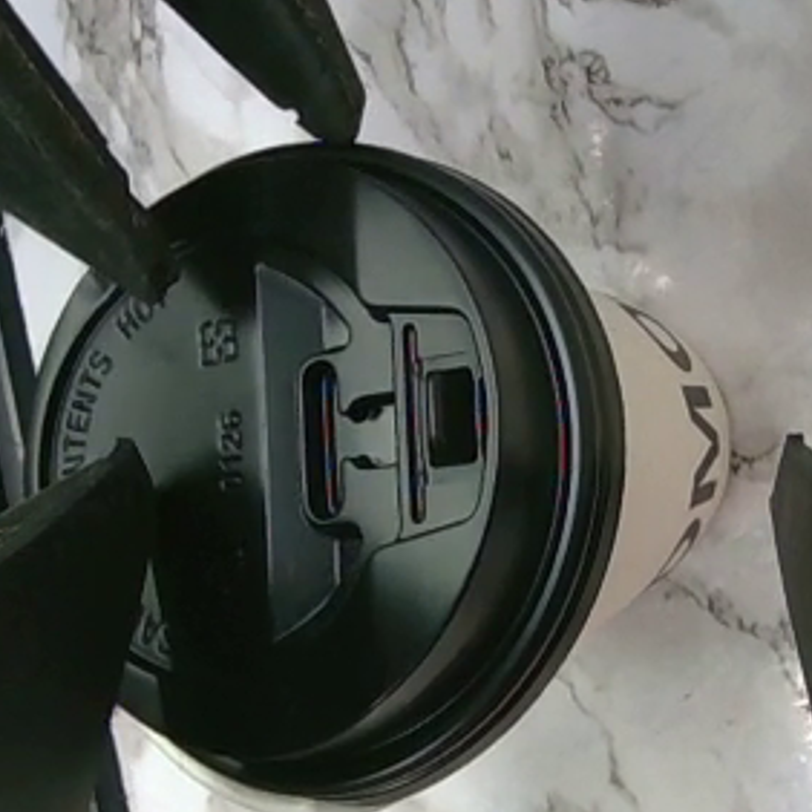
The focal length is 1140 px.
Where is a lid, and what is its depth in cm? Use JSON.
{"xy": [367, 395], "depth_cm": 13.9}
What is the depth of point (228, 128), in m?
0.313
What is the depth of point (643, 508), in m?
0.167
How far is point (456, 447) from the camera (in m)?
0.134
